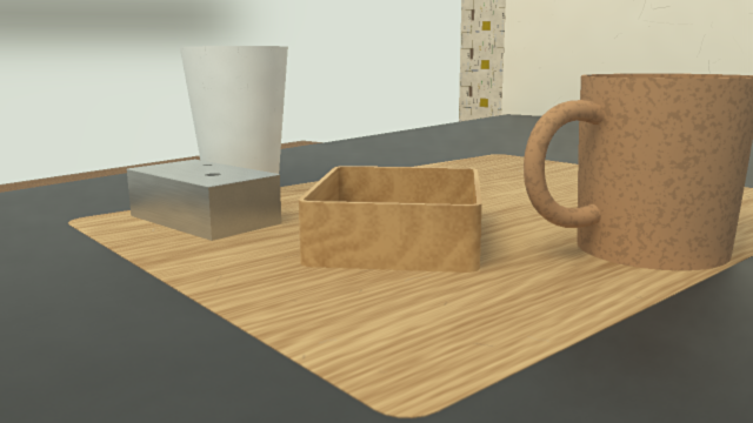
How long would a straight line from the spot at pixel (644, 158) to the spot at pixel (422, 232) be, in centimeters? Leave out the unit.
10.8
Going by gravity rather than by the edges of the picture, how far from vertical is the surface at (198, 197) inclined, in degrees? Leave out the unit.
0
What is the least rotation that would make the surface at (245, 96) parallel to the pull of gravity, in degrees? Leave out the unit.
6
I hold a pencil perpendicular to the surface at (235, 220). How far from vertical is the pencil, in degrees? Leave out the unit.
90
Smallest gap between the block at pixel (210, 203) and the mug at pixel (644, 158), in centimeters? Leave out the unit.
15.4
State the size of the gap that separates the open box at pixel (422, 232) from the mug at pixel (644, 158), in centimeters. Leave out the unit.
2.2
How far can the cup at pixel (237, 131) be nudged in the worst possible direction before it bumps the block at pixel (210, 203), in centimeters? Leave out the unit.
2.5
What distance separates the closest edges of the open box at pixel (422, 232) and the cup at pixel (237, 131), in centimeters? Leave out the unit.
9.3
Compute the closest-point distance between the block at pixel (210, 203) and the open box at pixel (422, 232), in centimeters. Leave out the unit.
3.0
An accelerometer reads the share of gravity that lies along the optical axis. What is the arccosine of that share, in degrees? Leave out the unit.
77
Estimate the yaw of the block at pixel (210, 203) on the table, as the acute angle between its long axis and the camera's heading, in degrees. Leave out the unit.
48
